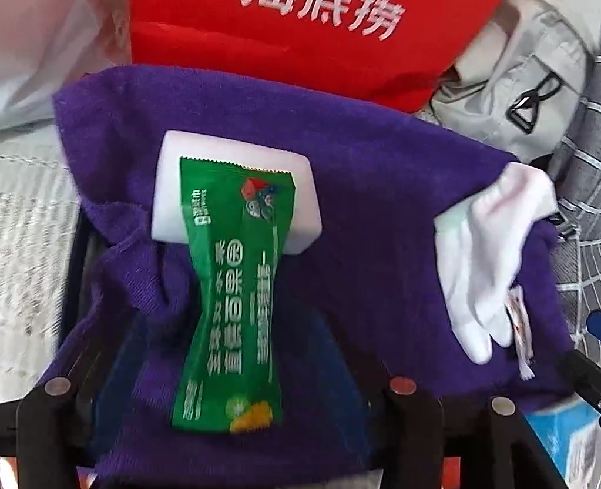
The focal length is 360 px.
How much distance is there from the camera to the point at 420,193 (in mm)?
259

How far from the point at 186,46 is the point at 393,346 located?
223mm

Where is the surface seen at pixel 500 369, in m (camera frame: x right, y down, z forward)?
(0.149, 0.090, 0.223)

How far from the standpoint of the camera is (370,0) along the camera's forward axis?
173mm

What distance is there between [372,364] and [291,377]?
0.10 metres

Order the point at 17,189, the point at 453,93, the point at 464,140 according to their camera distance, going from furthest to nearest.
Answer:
1. the point at 453,93
2. the point at 464,140
3. the point at 17,189

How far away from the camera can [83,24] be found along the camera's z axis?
160mm

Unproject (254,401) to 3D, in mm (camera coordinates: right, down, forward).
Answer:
(-19, 72, 153)

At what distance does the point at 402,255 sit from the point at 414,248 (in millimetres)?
13

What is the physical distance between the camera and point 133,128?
172mm

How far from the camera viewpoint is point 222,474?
121mm

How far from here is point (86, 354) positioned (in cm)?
7.9

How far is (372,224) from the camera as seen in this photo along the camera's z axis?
0.758 ft

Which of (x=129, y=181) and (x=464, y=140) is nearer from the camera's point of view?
(x=129, y=181)

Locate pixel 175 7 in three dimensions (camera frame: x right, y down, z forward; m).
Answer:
(-0.067, -0.138, 0.167)

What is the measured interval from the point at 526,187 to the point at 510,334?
0.10 metres

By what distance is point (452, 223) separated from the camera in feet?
0.78

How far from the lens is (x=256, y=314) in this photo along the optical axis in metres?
0.15

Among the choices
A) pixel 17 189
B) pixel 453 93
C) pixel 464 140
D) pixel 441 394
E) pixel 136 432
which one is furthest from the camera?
pixel 453 93

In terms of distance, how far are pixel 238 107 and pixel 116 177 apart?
0.09m

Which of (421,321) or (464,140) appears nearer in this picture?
(421,321)

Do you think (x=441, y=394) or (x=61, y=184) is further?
(x=441, y=394)

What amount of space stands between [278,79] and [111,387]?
21.2 cm
